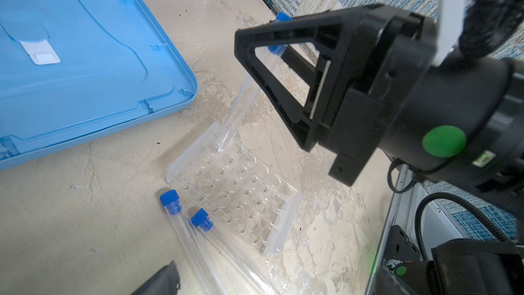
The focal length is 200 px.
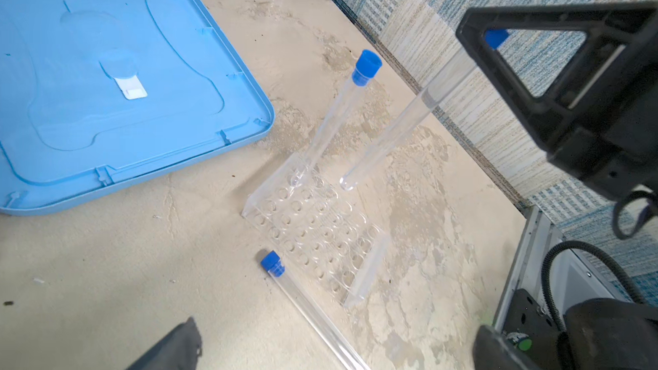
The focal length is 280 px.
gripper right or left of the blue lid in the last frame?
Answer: Right.
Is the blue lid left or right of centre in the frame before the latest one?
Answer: Left.
